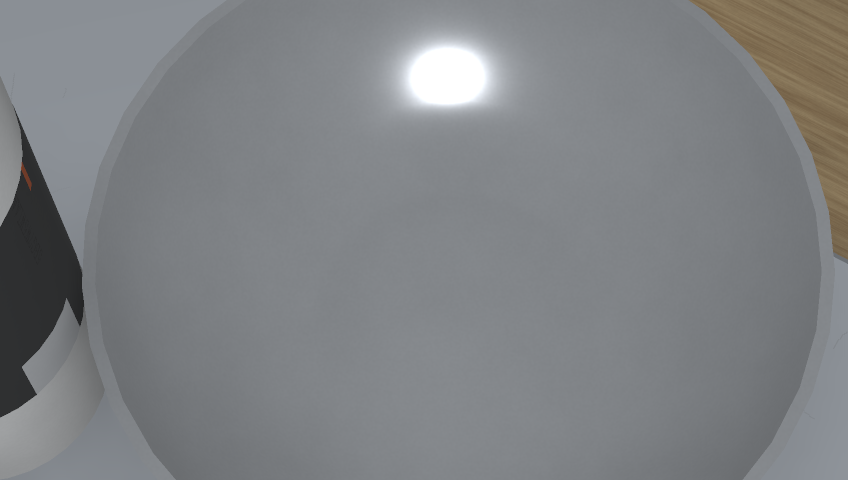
* **line length the bowl at (458, 247) to the point at (87, 430):** 10.2 cm
* **camera range to the point at (87, 430):** 49.8 cm
* **the bowl at (458, 247) camera distance:** 51.2 cm
* **sensor-to-point at (391, 164) distance:** 52.0 cm
* **distance between the point at (515, 71) and the point at (345, 146):** 4.7 cm
